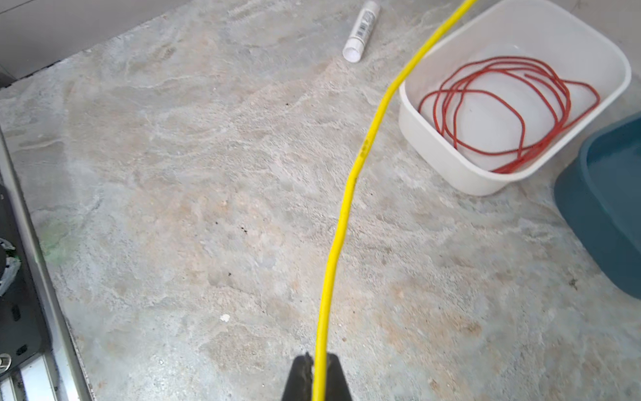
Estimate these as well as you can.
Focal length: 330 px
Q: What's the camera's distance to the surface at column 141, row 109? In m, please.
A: 0.420 metres
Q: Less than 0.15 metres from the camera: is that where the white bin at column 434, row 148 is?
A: no
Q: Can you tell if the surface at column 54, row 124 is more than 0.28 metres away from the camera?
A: yes
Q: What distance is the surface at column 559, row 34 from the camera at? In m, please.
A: 0.404 metres
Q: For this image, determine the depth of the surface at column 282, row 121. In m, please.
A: 0.412 metres
